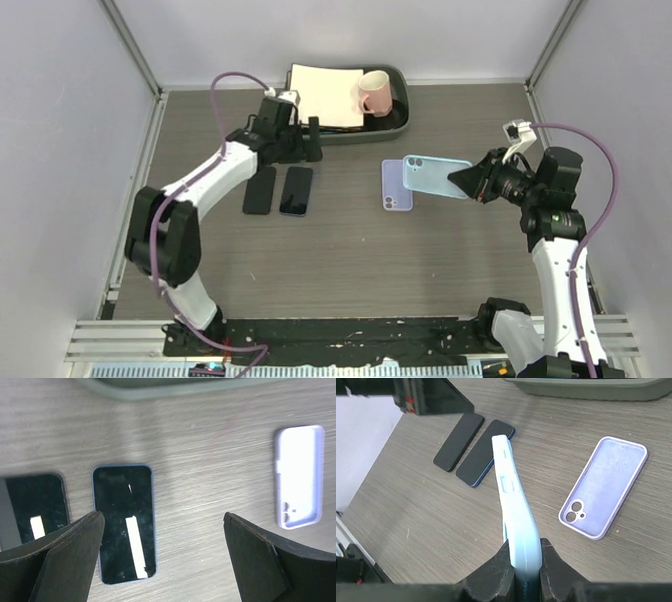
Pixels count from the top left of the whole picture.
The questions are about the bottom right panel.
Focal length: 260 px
Input: Tell me how long the lilac case at (604,487) is, end to end. [cm]
Output: 15.3 centimetres.
